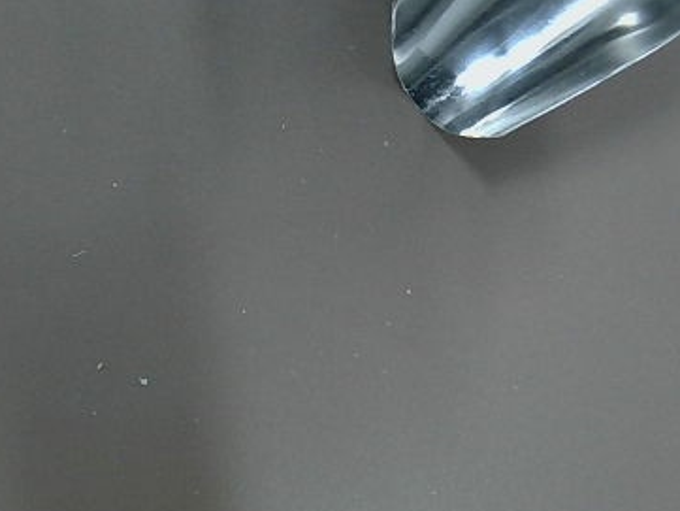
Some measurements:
Work out how far the spot at pixel (641, 508) is from the camera's viewpoint. I need it in centimeters. Answer in JSON.

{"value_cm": 35.8}

Checking: how far is the spot at pixel (206, 240) from my camera right now in centimeters? Answer in JSON.

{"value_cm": 36.7}

How far away from the viewer does the spot at pixel (21, 393) sit in centimeters? Answer in JSON.

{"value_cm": 36.5}

Where along the depth axis is the spot at pixel (298, 29), counting from the camera in centimeters? Answer in JSON.

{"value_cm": 37.1}

At what distance from the camera does the spot at pixel (21, 308) appear in centimeters? Answer in JSON.

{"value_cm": 36.6}

